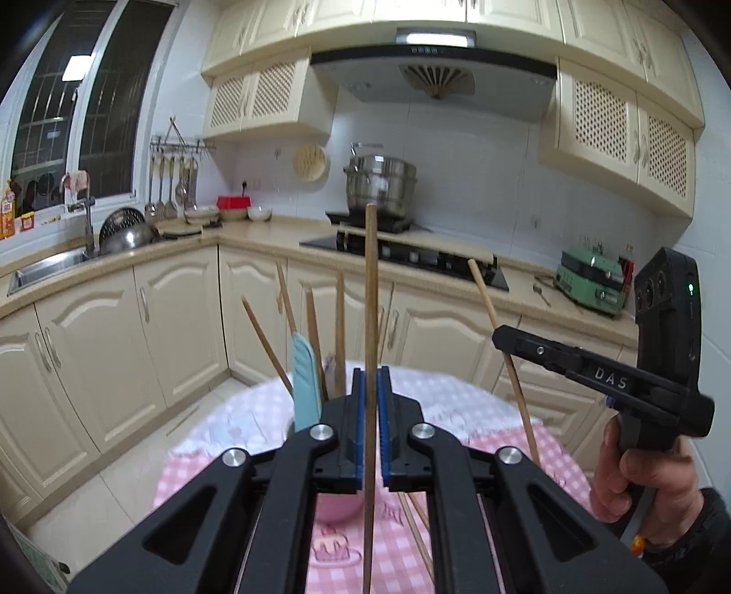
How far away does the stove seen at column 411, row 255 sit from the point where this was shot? 92.4 cm.
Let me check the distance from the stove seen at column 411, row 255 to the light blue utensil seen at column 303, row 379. 75.3 cm.
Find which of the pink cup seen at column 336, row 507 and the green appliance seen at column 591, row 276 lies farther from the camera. The green appliance.
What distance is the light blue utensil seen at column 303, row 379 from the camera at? 23.7 cm.
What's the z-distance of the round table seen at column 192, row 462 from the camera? 25.5 cm.
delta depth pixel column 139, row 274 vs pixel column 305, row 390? 52.8 cm.
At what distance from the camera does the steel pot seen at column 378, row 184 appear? 98.3 cm.
